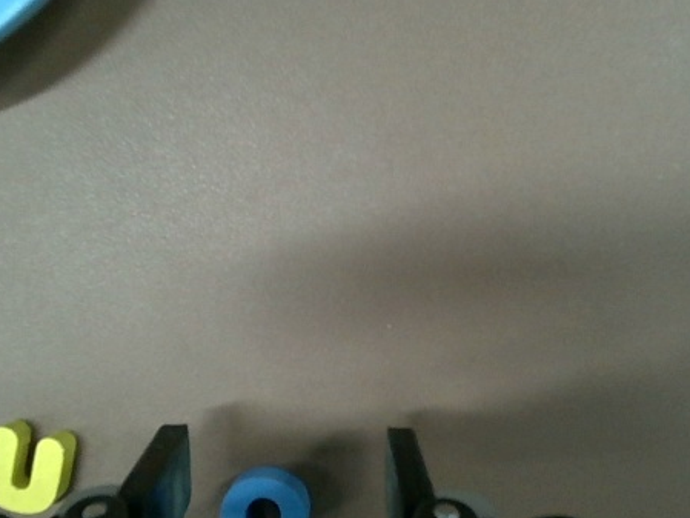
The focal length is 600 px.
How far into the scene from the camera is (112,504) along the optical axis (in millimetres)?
117

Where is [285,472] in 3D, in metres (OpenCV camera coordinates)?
(-0.018, 0.062, 0.175)

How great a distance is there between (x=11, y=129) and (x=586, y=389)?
185 millimetres

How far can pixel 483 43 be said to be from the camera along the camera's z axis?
167 millimetres

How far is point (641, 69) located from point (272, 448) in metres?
0.151

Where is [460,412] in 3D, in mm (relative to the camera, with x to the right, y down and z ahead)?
(33, 44, 174)

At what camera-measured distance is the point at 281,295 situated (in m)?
0.174

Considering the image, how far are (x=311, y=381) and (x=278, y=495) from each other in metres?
0.033

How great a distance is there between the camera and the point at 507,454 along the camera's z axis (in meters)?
0.174

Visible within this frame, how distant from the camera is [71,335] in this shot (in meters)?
0.176

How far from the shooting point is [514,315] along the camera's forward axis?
6.75 inches

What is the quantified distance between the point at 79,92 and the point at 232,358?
0.298 feet

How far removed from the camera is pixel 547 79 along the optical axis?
167 millimetres

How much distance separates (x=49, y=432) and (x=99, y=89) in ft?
0.341

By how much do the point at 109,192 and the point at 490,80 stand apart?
11.5 centimetres

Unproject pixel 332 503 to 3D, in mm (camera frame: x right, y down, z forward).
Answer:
(-4, 72, 177)

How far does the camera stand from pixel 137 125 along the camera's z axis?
0.172 m

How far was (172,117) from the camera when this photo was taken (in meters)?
0.171
